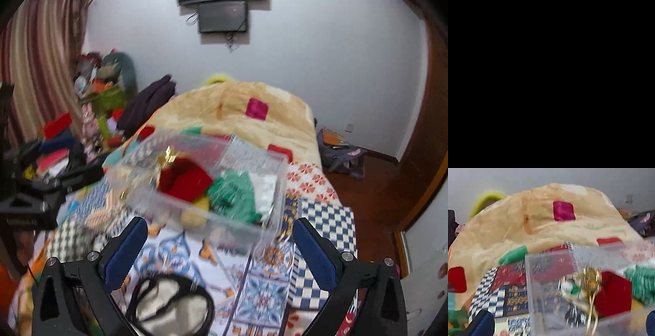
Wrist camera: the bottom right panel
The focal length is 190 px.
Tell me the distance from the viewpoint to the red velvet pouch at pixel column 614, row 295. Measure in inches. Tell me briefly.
Maybe 9.3 inches.
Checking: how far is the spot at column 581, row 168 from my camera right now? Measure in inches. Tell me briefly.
Approximately 56.9 inches.
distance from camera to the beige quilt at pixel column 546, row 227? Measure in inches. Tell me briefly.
Looks like 25.5 inches.
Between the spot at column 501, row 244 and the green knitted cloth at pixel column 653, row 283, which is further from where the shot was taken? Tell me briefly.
The spot at column 501, row 244, I'd say.
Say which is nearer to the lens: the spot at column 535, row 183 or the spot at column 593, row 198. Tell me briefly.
The closer one is the spot at column 593, row 198.
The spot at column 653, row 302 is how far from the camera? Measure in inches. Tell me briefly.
The spot at column 653, row 302 sits about 9.4 inches away.
